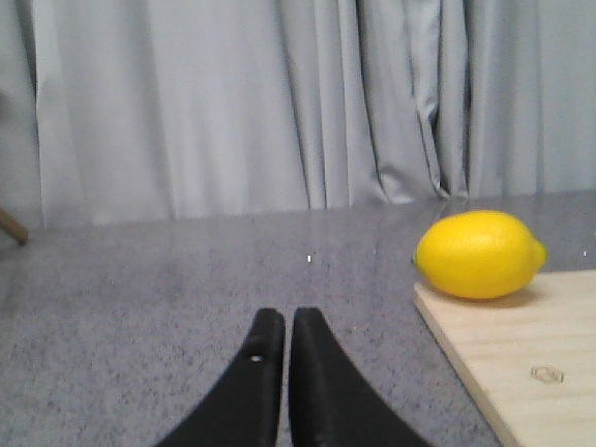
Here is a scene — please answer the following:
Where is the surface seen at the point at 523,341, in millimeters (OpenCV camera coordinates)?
(142, 74, 331)

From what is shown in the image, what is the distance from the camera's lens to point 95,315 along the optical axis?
449 millimetres

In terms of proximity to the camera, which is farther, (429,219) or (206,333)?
(429,219)

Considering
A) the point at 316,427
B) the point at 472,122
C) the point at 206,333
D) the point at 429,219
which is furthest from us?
the point at 472,122

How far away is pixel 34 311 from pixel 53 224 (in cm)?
28.5

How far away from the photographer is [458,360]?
0.323 metres

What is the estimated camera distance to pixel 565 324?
1.150 feet

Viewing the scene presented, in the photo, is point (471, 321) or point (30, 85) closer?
point (471, 321)

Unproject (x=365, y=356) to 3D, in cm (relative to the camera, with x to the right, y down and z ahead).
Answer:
(4.7, 9.1, 35.7)

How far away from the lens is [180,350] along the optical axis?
38.3 centimetres

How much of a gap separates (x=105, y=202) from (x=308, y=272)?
13.97 inches

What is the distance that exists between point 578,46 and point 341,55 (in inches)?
13.58

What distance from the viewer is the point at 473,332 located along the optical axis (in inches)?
13.53

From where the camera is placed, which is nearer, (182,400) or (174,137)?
(182,400)

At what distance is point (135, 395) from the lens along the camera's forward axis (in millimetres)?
332

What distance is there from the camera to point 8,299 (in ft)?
1.622

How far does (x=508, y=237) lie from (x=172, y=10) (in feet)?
1.783

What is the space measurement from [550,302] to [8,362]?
39.9 cm

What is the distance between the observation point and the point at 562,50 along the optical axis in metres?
0.734

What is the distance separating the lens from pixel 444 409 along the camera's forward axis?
301mm

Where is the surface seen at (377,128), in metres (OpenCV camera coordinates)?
(0.112, -0.134, 0.720)

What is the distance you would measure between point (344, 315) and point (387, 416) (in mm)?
353

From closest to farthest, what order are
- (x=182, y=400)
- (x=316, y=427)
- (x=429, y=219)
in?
1. (x=316, y=427)
2. (x=182, y=400)
3. (x=429, y=219)
